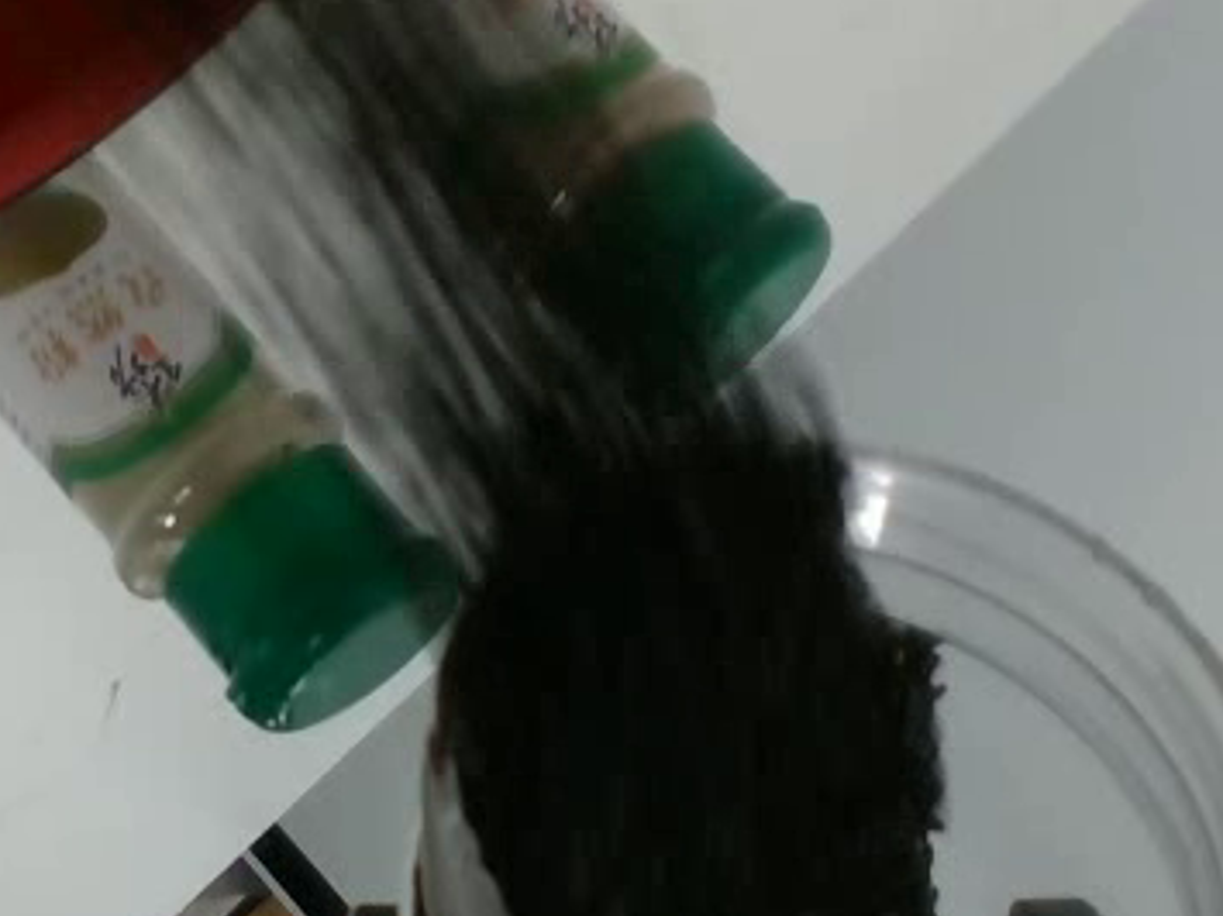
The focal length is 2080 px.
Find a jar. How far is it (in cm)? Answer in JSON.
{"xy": [239, 514], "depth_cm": 27.5}
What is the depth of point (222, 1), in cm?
21.8
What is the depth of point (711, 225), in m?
0.279
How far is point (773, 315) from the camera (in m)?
0.292
